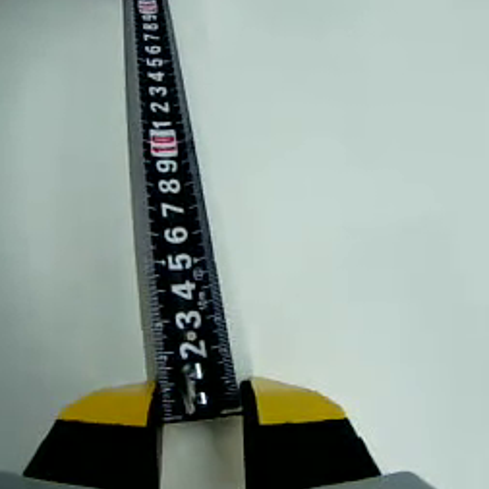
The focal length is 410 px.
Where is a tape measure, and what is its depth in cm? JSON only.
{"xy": [184, 319], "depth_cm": 12.8}
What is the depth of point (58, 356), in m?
0.131
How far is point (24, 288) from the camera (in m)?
0.144
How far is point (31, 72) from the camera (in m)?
0.204
